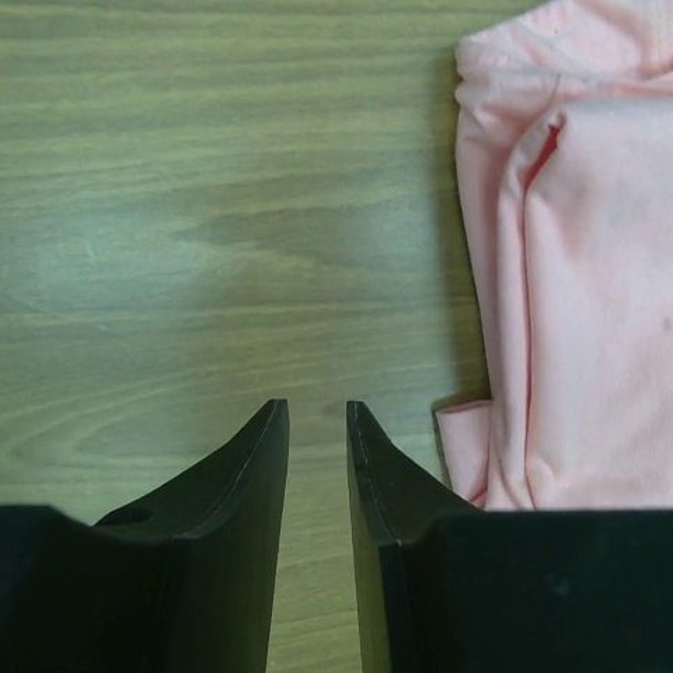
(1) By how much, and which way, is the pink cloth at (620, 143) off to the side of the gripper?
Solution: right 9.2 centimeters
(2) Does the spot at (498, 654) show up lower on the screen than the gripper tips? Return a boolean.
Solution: true
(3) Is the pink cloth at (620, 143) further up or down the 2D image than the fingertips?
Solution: up
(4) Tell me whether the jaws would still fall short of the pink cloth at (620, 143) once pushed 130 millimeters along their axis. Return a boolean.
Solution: false
